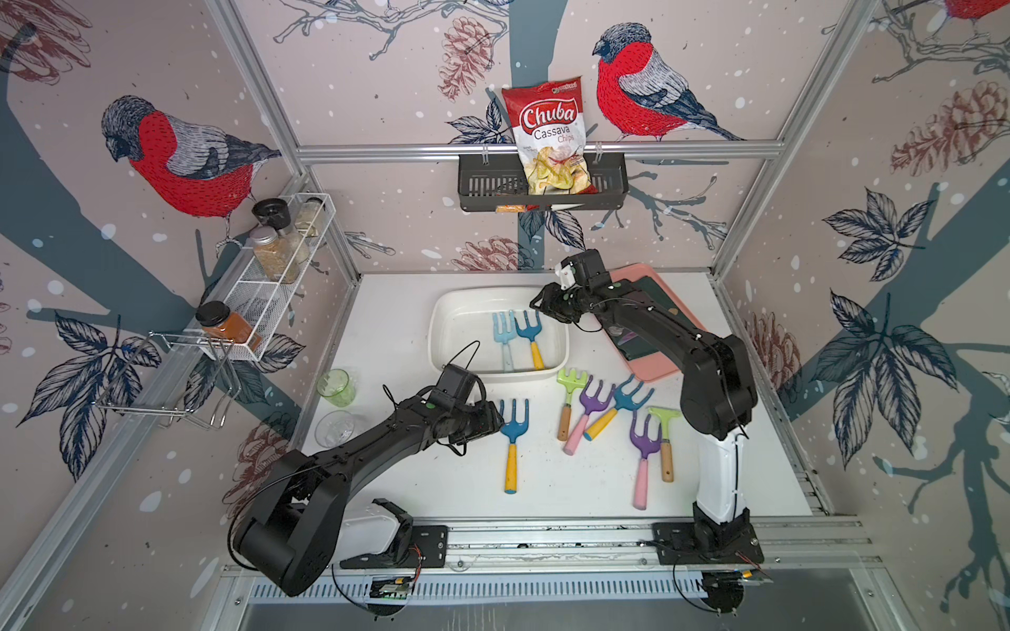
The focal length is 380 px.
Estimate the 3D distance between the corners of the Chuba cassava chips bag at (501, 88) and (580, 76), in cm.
18.1
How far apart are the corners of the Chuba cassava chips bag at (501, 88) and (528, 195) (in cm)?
23.3
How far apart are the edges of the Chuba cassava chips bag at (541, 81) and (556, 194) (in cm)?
24.1
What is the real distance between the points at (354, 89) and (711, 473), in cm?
105.0
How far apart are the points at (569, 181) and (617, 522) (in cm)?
74.2
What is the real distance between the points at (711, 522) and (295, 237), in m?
0.954
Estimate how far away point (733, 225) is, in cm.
113.7
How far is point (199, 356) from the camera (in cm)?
63.7
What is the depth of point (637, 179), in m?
1.055
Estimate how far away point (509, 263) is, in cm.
125.9
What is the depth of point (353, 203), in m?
1.095
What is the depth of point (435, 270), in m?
1.274
